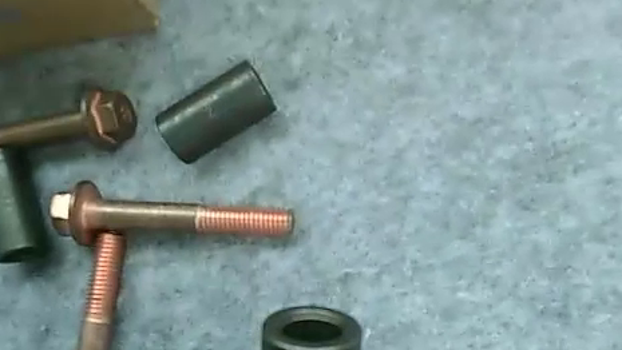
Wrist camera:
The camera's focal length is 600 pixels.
Prompt: Do you know how wide the stray sleeve @ column 214, row 111 is, in millimetres? Format: JSON
Response: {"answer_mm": 17}

Prompt: Camera-to-stray sleeve @ column 214, row 111 range, in millimetres? Format: JSON
Response: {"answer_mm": 183}

Prompt: Quick one: depth of the dark sleeve @ column 10, row 203, in millimetres? Format: JSON
Response: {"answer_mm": 191}

Prompt: longest dimension the stray sleeve @ column 214, row 111
Measure in millimetres. Format: JSON
Response: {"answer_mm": 34}

